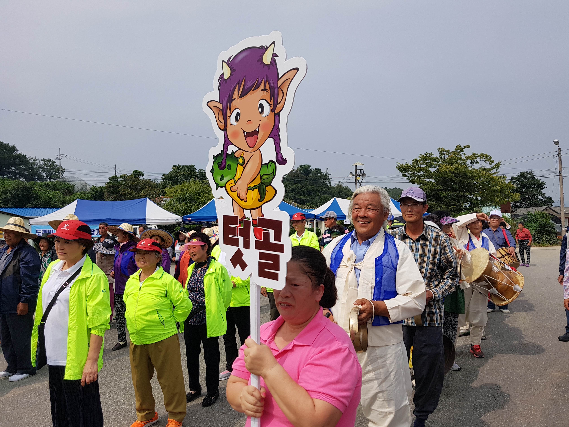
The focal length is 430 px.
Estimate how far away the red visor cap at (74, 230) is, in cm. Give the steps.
Edges: (52, 234), (91, 234)
True span ≈ 23.8 cm
Span in pixels = 91 − 52 = 39 px
Distance from the camera = focal length × true span / span in pixels = 430 × 23.8 / 39 = 262.4 cm
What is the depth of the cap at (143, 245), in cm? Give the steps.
Edges: (129, 249), (162, 251)
True span ≈ 25.2 cm
Span in pixels = √((162 − 129)² + (251 − 249)²) = 33 px
Distance from the camera = focal length × true span / span in pixels = 430 × 25.2 / 33 = 328.4 cm
